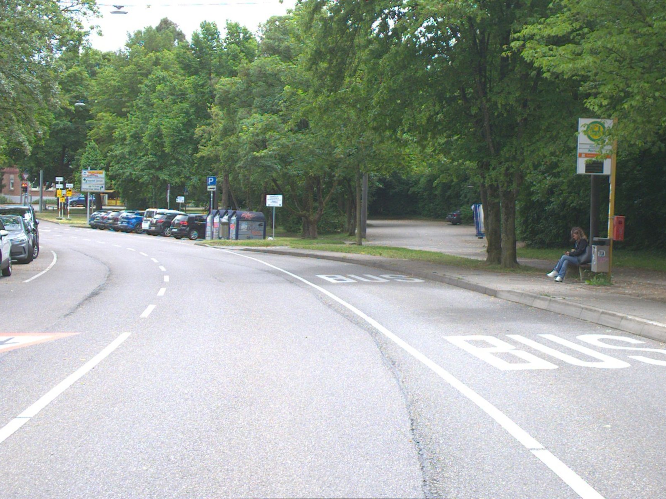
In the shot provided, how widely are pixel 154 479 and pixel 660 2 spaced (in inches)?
783

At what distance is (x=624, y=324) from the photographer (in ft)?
61.9

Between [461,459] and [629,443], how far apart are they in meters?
1.31

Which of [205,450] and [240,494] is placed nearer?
[240,494]

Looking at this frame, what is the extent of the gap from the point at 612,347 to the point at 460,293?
1038 centimetres

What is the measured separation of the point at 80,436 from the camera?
387 inches

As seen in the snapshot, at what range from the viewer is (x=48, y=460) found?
898 centimetres

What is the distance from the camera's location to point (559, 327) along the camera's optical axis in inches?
742

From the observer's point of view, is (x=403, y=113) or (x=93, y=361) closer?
(x=93, y=361)

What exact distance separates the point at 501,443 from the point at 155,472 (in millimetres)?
2455

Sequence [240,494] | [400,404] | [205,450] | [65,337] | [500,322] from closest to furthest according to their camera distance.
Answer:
[240,494] < [205,450] < [400,404] < [65,337] < [500,322]

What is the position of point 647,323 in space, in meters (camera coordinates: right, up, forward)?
(3.99, -0.94, 18.05)

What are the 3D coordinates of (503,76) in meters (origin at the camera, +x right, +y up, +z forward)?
(5.25, 5.30, 44.00)

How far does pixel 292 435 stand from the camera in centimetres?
995

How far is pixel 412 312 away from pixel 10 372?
357 inches

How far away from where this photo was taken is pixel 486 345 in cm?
1642

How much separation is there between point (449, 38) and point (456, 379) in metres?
25.8

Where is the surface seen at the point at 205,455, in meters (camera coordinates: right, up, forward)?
(-0.81, -1.31, 9.08)

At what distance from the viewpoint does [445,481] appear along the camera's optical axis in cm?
824

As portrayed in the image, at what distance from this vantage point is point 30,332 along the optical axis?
18076 millimetres

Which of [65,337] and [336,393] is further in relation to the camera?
[65,337]

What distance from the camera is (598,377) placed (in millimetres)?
13355

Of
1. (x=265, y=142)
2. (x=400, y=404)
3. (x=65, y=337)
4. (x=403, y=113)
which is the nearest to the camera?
(x=400, y=404)
